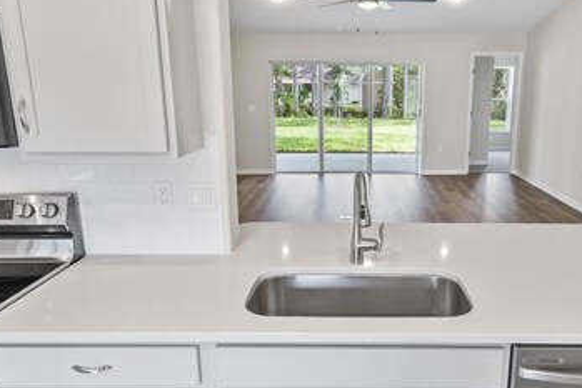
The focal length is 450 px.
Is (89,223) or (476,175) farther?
(476,175)

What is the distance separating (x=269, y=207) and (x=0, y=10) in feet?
15.2

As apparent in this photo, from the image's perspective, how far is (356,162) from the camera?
8.54 m

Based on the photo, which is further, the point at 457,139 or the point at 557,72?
the point at 457,139

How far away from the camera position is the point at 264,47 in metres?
7.70

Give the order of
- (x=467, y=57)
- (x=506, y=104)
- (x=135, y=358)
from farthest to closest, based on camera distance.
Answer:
(x=506, y=104)
(x=467, y=57)
(x=135, y=358)

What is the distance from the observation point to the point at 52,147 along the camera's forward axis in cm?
154

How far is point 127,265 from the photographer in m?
1.76

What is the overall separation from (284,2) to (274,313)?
5.36 metres

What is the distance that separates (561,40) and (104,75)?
623 centimetres

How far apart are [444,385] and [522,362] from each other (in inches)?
8.9

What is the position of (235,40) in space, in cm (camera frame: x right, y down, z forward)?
(-84, -256, 770)

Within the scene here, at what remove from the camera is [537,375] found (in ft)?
3.75

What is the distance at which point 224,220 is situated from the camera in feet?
5.93

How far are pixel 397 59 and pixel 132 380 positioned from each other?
23.2 ft

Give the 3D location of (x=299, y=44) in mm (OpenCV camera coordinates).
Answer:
(202, -2518, 7583)

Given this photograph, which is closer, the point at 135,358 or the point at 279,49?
the point at 135,358

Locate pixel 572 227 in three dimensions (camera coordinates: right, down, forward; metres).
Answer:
(1.32, 0.16, 1.92)

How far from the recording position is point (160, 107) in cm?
147

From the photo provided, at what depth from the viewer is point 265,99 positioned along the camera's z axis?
309 inches

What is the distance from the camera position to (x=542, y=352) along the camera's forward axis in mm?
1138

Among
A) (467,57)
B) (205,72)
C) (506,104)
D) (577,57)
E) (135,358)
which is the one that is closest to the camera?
(135,358)

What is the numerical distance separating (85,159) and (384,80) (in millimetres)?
6741
